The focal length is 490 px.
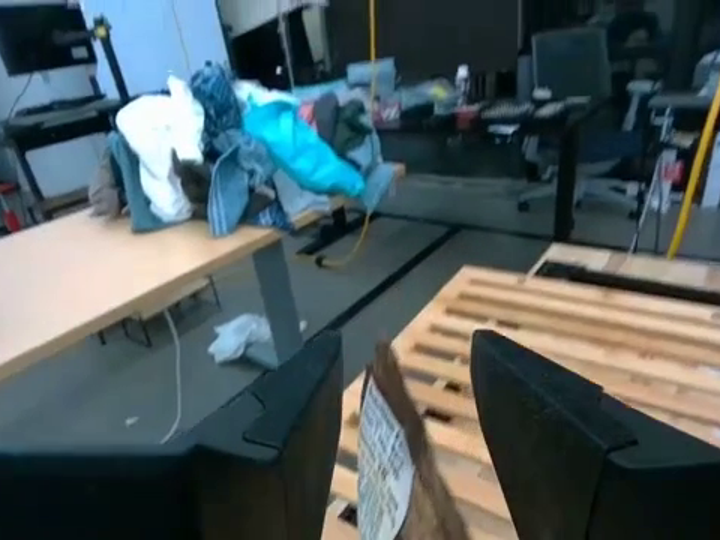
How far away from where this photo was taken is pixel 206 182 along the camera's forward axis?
4.126ft

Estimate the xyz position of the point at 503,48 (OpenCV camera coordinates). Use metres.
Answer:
(0.834, -1.289, 2.841)

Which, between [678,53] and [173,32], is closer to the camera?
[678,53]

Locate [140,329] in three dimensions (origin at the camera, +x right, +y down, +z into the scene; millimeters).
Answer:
(-1206, 326, 2635)

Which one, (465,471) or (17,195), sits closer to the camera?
(465,471)

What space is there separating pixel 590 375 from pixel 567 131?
206.3 cm

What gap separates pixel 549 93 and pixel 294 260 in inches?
71.28

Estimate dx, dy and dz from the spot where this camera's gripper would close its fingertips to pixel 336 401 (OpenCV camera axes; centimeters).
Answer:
(-1.3, 0.5, -1.5)

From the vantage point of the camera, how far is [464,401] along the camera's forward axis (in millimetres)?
305

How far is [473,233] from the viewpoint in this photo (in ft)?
10.712

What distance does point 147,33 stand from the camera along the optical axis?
3.412 metres

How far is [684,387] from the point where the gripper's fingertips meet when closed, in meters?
0.276

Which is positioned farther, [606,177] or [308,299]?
[606,177]

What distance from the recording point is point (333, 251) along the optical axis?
330.6 centimetres

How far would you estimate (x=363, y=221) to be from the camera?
146.87 inches

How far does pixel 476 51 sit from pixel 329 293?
5.538 ft

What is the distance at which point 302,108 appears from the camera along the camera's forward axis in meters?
1.523

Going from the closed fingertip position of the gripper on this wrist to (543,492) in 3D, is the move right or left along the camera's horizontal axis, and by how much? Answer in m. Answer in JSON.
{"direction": "right", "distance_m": 0.019}

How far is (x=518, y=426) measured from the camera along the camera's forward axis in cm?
8.0

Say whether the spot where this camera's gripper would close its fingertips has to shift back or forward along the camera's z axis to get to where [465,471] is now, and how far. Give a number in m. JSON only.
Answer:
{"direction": "forward", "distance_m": 0.147}

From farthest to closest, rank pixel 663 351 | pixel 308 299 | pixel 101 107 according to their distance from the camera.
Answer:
pixel 101 107 > pixel 308 299 > pixel 663 351

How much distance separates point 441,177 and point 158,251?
134.25 inches

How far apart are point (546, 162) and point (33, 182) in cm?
332.0

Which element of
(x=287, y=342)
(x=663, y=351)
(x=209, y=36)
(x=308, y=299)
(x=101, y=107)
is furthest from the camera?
(x=209, y=36)

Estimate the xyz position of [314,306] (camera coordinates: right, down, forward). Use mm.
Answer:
(-248, 200, 2626)

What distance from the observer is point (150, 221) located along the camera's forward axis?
1349 mm

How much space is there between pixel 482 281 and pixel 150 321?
2.621 metres
